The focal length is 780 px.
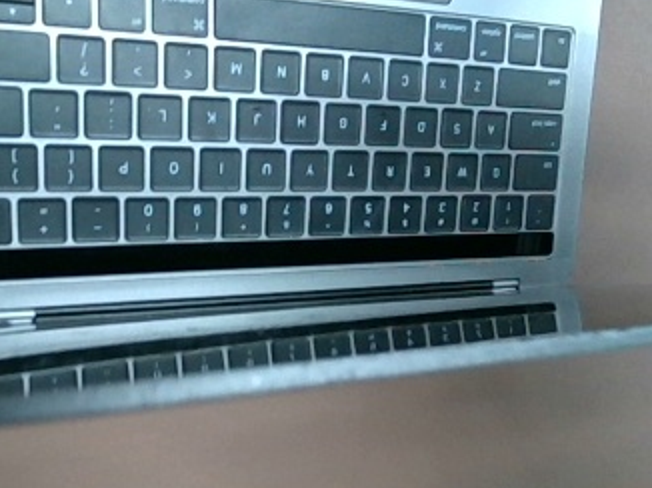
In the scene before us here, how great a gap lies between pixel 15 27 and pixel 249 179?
0.099 metres

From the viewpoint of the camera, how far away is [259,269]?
30.7 cm

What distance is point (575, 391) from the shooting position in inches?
16.37

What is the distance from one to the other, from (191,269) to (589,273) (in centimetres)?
21.2

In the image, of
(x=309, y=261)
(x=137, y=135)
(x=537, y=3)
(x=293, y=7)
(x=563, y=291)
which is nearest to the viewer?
(x=137, y=135)

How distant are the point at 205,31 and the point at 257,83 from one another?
0.027 meters

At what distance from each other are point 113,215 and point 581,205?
9.09 inches

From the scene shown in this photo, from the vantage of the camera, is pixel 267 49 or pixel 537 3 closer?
pixel 267 49

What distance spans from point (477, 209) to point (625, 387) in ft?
0.507

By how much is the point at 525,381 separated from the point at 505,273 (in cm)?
6.3

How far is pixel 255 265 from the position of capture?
305mm

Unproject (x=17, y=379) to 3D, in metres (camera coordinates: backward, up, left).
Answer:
(-0.233, -0.042, 0.097)

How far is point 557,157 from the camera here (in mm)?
374

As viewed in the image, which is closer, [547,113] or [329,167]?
[329,167]

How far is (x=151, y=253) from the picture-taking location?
0.928ft

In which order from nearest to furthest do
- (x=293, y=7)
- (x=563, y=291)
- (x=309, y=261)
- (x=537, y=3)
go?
(x=293, y=7) → (x=309, y=261) → (x=537, y=3) → (x=563, y=291)

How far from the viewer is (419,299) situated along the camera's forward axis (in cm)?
34.7

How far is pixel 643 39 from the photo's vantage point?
1.285 ft

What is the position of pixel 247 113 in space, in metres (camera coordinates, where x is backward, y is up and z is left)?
(-0.293, 0.049, 0.030)

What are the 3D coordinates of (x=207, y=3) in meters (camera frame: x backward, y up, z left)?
(-0.279, 0.086, 0.043)

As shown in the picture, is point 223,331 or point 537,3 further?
point 537,3

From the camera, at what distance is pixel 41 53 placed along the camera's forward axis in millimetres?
254

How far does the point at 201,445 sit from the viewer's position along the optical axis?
311 mm
